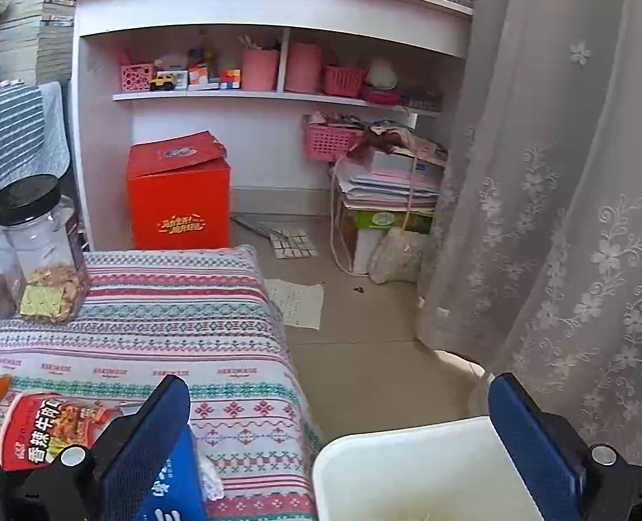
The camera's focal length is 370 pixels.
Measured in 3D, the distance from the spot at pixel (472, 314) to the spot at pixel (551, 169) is 13 inches.
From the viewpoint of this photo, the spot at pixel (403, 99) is 39 inches away.
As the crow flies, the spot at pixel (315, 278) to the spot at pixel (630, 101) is 33 inches.
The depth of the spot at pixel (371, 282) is 40 inches.
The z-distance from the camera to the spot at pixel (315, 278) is 39 inches.
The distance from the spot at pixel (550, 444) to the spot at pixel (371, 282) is 37 inches.
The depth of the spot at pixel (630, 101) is 11 inches.
